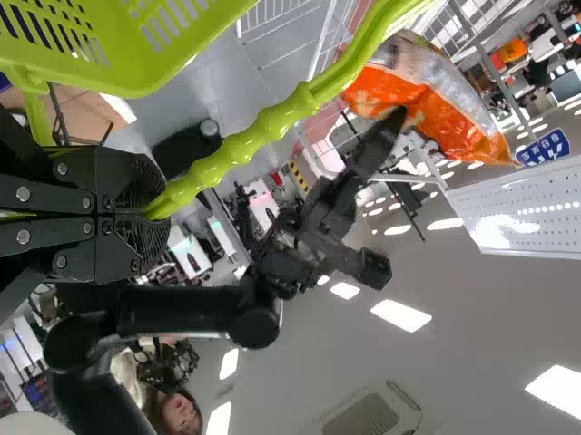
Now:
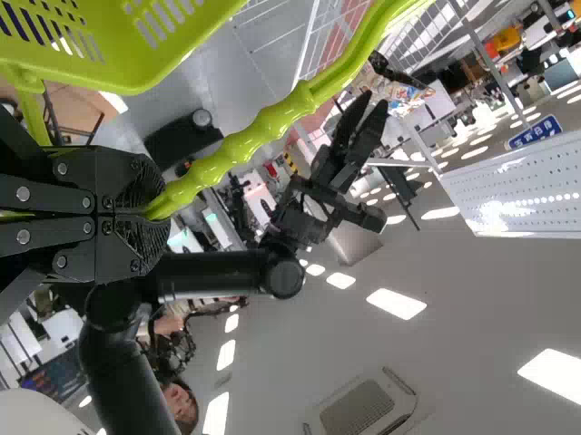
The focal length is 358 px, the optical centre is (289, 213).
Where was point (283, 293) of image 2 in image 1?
moved
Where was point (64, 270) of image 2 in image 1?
on the gripper
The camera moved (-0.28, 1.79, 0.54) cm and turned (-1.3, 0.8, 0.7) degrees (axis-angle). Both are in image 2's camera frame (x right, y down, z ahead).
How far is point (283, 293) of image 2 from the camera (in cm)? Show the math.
Same point in image 1: it moved, so can't triangulate
Depth by eye ≈ 56.0 cm
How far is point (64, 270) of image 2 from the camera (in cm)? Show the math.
Same point in image 1: it moves with the camera, so can't triangulate
Depth by eye ≈ 14.3 cm
